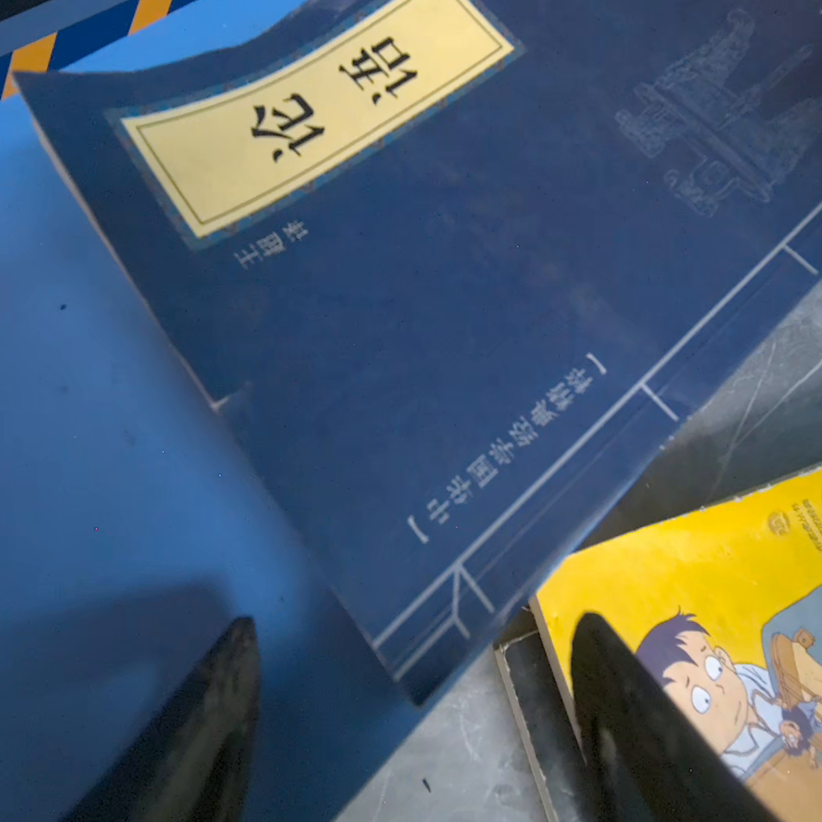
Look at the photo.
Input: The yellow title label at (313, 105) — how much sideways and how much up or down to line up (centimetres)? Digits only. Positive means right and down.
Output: -2.3, -7.9
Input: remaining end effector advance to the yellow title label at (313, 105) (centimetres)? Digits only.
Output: 7.5
